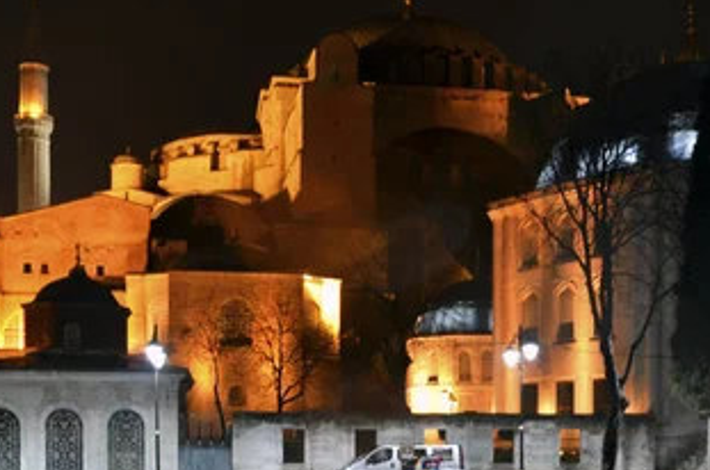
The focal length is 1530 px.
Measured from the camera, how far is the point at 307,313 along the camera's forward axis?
6339 cm

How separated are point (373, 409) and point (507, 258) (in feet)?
47.5

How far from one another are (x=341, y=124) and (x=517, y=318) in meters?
25.8

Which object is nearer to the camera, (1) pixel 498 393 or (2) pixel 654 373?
(2) pixel 654 373

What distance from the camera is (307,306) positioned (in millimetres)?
63625

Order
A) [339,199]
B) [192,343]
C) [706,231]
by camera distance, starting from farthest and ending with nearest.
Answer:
[339,199], [192,343], [706,231]

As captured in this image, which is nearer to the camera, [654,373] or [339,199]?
[654,373]

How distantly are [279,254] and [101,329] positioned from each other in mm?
18284

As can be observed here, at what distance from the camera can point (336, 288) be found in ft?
217

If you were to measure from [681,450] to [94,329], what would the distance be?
21.4m

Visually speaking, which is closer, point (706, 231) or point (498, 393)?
point (706, 231)

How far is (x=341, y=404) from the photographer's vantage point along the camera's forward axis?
2486 inches

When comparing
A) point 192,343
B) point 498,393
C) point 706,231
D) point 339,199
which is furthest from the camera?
point 339,199

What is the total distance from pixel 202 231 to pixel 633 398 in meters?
30.5

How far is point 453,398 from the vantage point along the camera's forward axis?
2261 inches

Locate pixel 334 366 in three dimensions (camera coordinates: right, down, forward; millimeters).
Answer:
(-841, 5432, 63654)

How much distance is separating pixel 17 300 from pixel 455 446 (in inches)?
1467

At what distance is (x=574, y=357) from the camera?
47409 millimetres

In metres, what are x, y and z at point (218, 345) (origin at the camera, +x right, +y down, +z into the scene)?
(-5.42, 4.38, 61.04)

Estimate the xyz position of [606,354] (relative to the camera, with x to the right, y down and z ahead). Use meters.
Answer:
(5.55, 2.65, 33.67)

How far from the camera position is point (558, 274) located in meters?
48.7

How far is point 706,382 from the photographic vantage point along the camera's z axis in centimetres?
3984

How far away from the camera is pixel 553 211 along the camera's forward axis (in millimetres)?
47304
